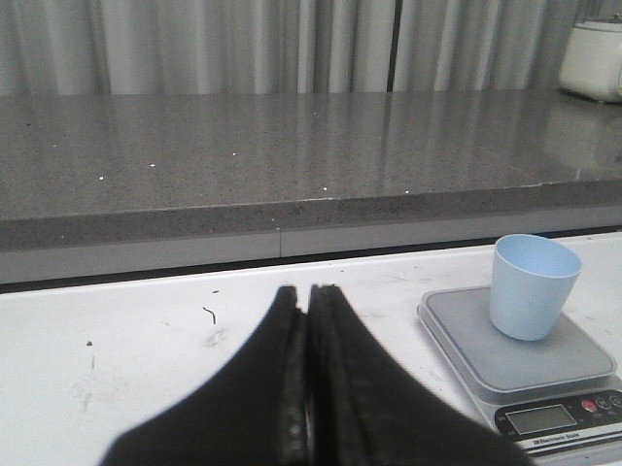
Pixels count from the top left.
Give the 3D distance separating the spot at (324,155) and the spot at (30,394).
Options: 11.2 in | 19.6 in
Answer:
19.6 in
Which has more distance from the camera: the spot at (469,76) or the spot at (474,384)?
Options: the spot at (474,384) | the spot at (469,76)
Answer:
the spot at (469,76)
Is the spot at (30,394) located more distant from the camera compared to the spot at (324,155)?
Options: Yes | No
Answer:
No
Out of the spot at (241,253) and the spot at (218,74), which one is the farther away?
Options: the spot at (218,74) | the spot at (241,253)
Answer:
the spot at (218,74)
How far into the scene is the spot at (316,379), counting from the camera?
Options: 0.9 in | 3.9 in | 1.9 in
Answer:
3.9 in
